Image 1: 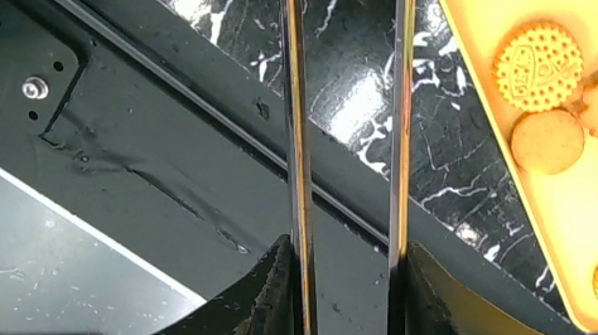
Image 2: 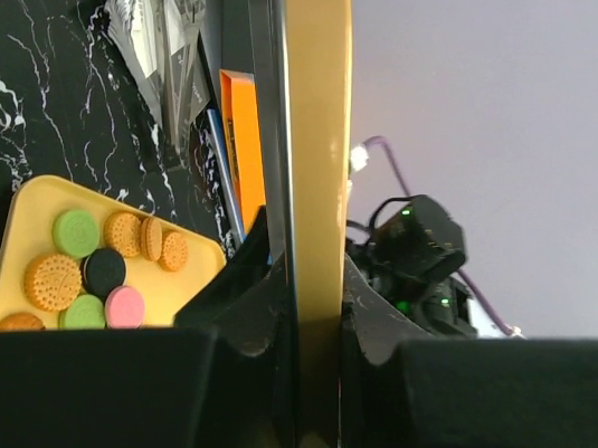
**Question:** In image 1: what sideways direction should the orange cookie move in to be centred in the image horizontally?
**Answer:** Left

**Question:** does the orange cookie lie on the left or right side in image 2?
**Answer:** Left

